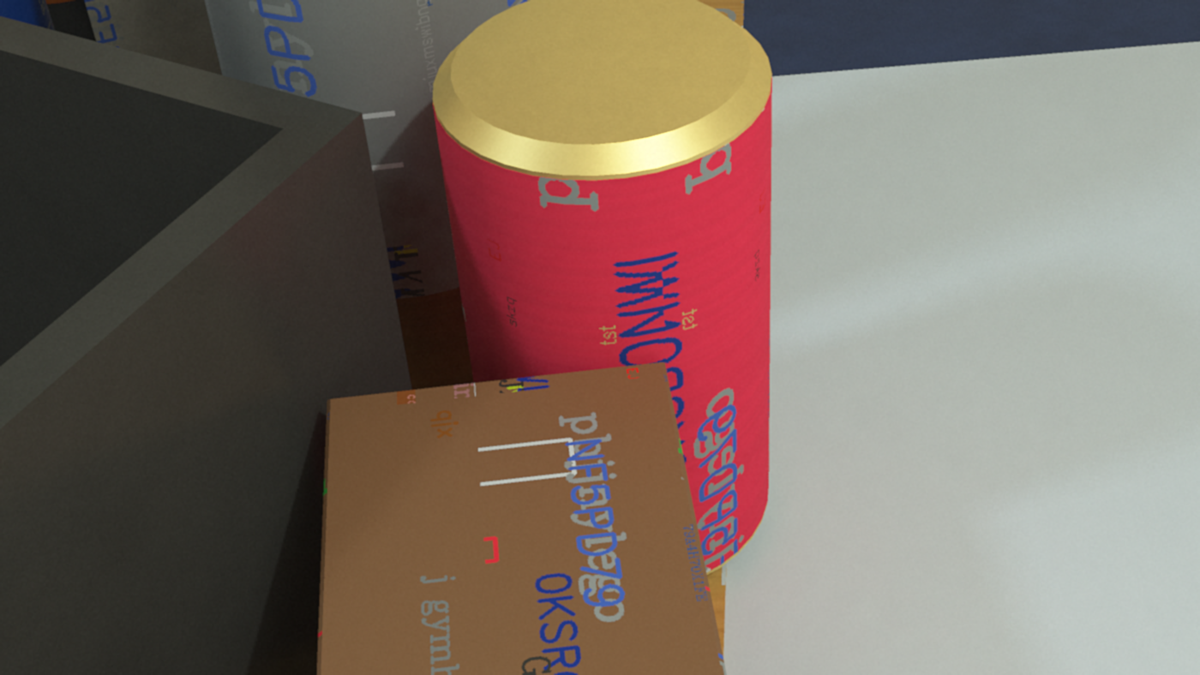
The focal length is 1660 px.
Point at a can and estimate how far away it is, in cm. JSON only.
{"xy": [622, 218], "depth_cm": 30.5}
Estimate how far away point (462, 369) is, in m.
0.419
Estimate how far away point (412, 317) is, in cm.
40.5
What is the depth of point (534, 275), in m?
0.318
